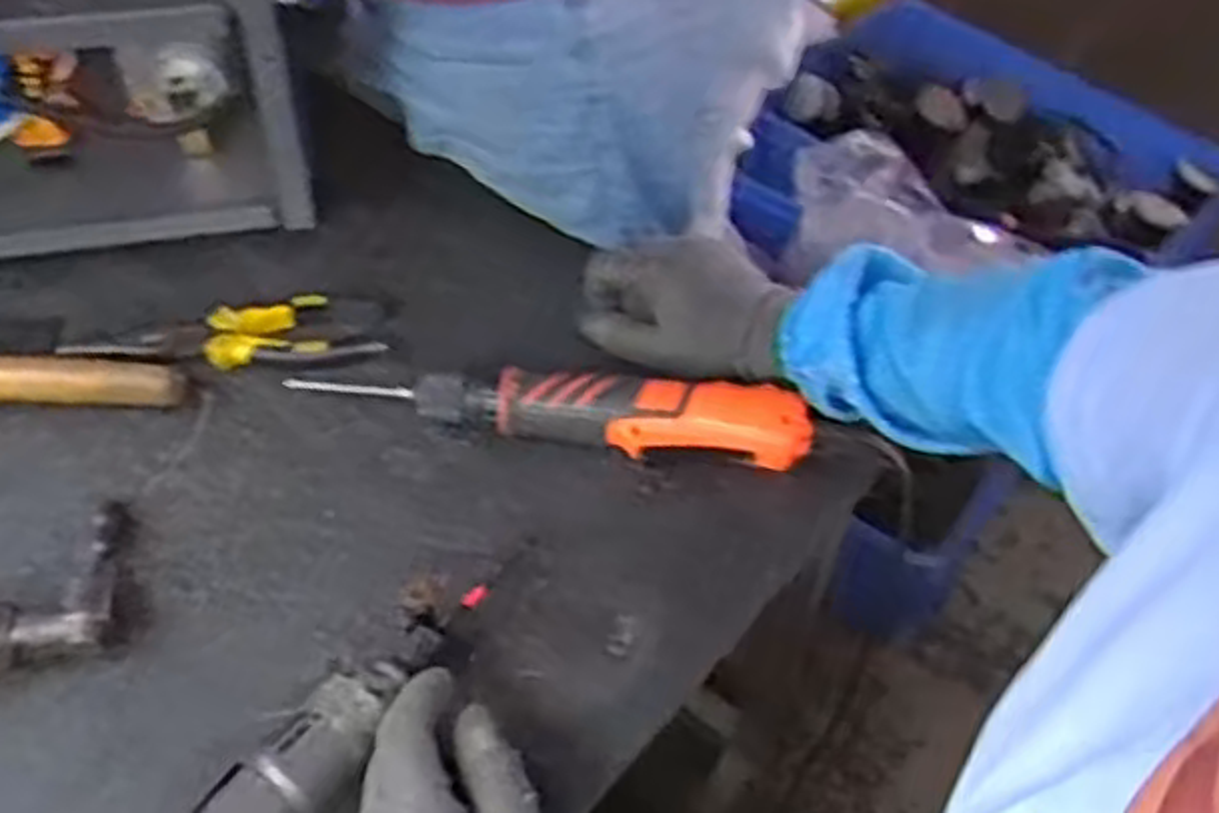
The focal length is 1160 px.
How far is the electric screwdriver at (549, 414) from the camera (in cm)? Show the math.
Edges: (286, 388), (814, 425)
Physical size across the view ≈ 31.2 cm
Size in the image = sqrt((814 - 286)^2 + (425 - 388)^2) = 529 px
Distance = focal length * physical size / size in the image = 1160 * 31.2 / 529 = 68.4 cm
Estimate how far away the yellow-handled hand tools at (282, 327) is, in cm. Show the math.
Edges: (147, 338), (381, 322)
Physical size across the view ≈ 14.9 cm
Size in the image = sqrt((381 - 147)^2 + (338 - 322)^2) = 235 px
Distance = focal length * physical size / size in the image = 1160 * 14.9 / 235 = 73.5 cm
